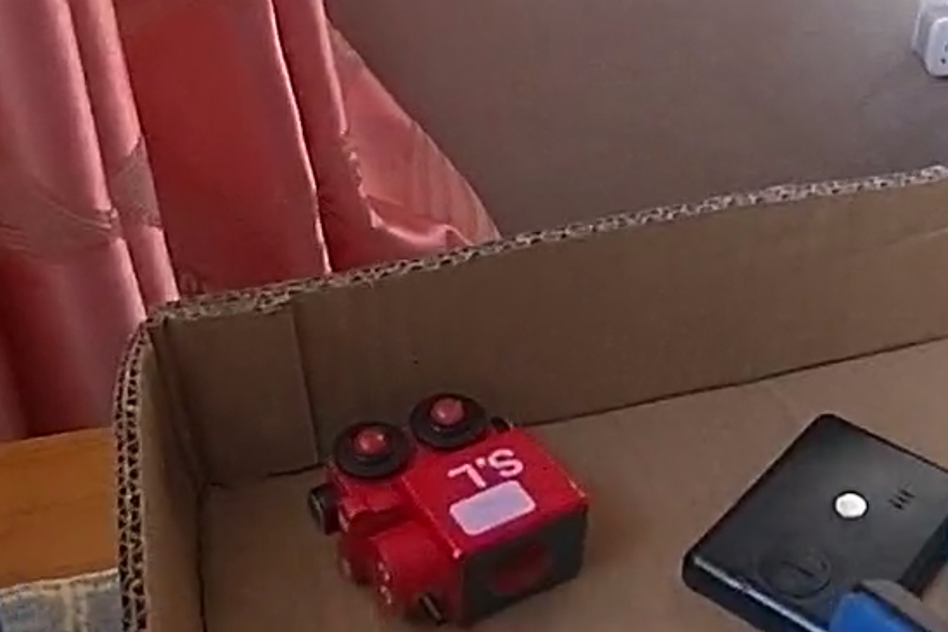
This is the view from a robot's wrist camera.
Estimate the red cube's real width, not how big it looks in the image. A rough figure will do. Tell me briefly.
Just about 5 centimeters.
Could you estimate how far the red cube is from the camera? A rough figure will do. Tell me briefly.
Somewhere near 29 centimeters.
